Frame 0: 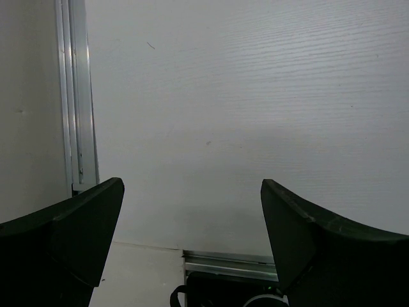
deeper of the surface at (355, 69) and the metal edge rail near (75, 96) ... the metal edge rail near (75, 96)
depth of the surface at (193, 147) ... 29.4 cm
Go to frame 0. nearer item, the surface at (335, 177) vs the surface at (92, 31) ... the surface at (335, 177)
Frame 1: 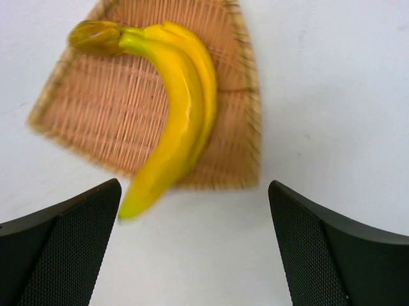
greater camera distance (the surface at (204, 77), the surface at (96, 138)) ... the surface at (96, 138)
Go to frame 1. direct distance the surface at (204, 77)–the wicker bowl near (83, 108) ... 14.0 cm
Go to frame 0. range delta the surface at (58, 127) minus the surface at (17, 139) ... 5.3 cm
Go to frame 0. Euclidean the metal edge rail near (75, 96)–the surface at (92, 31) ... 9.1 cm
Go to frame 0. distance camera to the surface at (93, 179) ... 35.8 cm
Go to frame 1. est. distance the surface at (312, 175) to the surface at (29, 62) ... 33.8 cm
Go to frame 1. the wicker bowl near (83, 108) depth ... 26.8 cm
